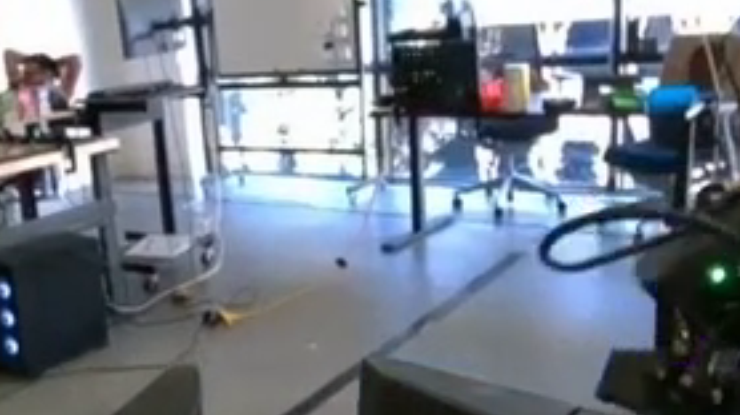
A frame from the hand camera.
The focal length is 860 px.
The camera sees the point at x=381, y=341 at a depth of 11.2 ft.
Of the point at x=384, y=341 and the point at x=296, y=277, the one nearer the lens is the point at x=384, y=341.
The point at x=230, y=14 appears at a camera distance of 14.9 ft.
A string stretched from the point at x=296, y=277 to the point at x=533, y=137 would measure 4.5 ft.
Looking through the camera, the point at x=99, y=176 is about 11.7 ft away.
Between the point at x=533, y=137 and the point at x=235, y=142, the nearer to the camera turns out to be the point at x=533, y=137.
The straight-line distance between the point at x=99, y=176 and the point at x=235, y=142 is 5.8 ft.
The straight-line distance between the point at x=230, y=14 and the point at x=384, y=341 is 6.8 ft.
